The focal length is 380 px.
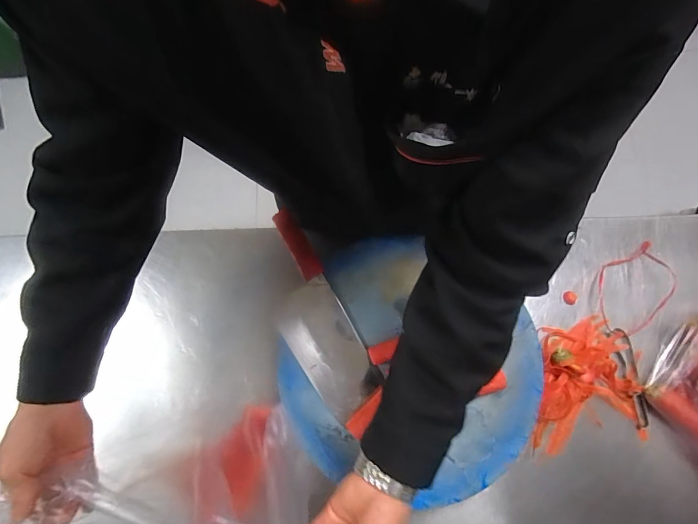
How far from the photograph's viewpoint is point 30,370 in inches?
15.50

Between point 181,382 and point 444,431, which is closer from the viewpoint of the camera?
point 444,431

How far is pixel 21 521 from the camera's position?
1.234 feet

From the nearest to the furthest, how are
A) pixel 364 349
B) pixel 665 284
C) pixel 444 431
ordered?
pixel 444 431, pixel 364 349, pixel 665 284

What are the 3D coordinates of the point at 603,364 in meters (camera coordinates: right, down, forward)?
(0.432, 0.174, 0.651)

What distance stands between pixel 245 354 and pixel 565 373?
542mm

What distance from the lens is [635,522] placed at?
2.113 ft

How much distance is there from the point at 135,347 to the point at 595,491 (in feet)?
2.791

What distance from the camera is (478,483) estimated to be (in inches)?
21.80

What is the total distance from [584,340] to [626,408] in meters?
0.123

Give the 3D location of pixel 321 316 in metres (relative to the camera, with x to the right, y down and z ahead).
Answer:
(-0.044, 0.089, 0.623)

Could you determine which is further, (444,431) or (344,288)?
(344,288)

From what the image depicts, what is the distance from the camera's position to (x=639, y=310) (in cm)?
67.6

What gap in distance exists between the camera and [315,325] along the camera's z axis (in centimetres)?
62.0

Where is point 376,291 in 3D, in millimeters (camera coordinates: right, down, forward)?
(44, 48, 623)

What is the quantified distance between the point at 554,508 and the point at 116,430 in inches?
30.16

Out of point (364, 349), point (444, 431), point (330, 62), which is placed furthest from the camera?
point (364, 349)

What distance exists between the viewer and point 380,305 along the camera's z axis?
0.619 meters

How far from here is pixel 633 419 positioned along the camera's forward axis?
2.076 feet

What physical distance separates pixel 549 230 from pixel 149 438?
2.240ft

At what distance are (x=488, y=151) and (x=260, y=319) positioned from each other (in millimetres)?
518

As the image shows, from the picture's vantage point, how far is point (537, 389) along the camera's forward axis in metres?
0.598
